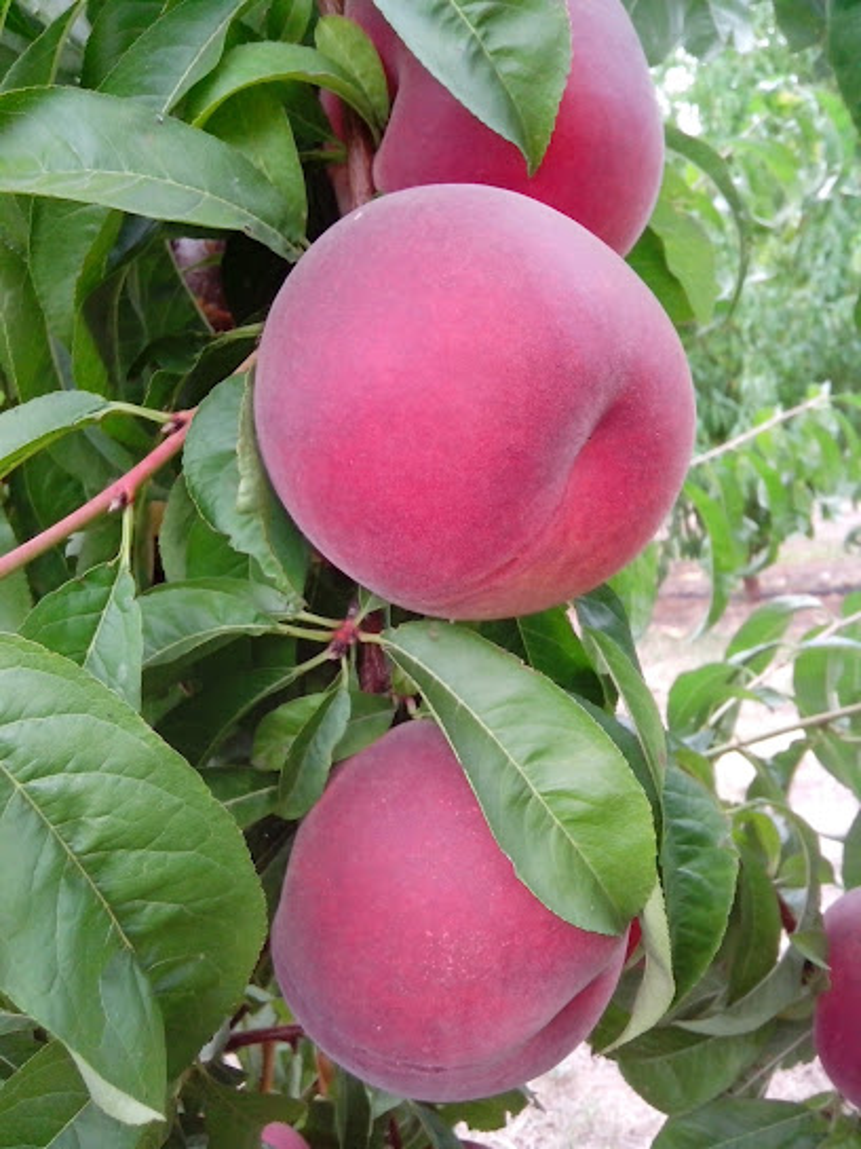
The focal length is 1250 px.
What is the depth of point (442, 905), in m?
0.232
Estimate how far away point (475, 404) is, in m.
0.207
